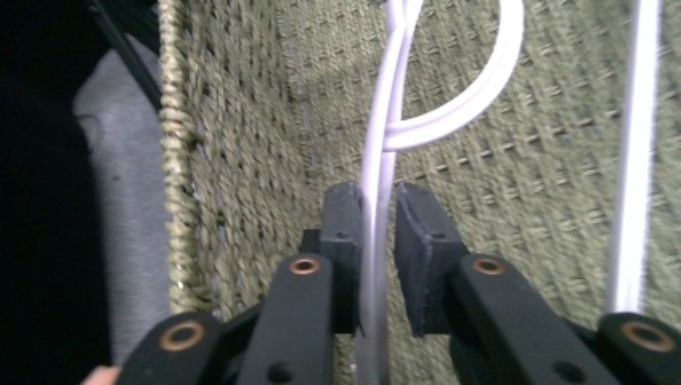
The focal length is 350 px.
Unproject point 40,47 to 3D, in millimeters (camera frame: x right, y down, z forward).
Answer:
(-804, -389, 927)

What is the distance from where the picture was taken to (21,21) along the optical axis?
2.842 ft

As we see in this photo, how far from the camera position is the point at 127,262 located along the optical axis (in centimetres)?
99.6

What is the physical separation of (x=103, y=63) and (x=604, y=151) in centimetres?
142.2

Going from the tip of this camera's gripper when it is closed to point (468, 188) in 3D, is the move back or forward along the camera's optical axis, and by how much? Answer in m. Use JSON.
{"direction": "forward", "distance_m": 0.072}

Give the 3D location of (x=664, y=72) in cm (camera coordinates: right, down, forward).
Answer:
(15.8, -5.9, 16.9)

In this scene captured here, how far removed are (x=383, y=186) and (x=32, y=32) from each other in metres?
1.21

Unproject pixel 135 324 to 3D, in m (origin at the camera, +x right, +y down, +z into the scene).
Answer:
(-0.553, 0.357, 0.930)

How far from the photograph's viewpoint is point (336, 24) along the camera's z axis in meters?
0.24

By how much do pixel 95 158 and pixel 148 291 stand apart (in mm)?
517

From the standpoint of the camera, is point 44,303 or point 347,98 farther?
point 44,303

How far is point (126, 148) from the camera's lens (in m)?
1.11

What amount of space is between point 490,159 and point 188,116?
0.15m

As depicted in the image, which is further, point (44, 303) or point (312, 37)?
point (44, 303)

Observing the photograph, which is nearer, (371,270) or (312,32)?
(371,270)

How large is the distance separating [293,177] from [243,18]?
90mm

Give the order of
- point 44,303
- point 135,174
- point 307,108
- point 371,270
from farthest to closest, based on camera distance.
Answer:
point 135,174, point 44,303, point 307,108, point 371,270

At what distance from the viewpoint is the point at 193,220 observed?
0.10 m

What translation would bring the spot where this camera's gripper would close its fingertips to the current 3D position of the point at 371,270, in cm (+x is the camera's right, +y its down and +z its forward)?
(-0.2, 1.2, -2.6)

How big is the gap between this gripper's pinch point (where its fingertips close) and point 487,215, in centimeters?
9.3

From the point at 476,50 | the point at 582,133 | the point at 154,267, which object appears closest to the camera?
the point at 582,133

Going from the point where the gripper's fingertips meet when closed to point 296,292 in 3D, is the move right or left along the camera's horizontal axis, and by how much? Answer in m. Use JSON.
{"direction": "left", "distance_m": 0.018}

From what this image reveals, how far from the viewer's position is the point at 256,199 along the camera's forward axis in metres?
0.14

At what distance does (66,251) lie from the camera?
2.903 feet

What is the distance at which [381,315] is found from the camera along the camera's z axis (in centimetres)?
8.4

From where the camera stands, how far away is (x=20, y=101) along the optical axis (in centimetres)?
88.4

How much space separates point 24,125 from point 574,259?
117.3cm
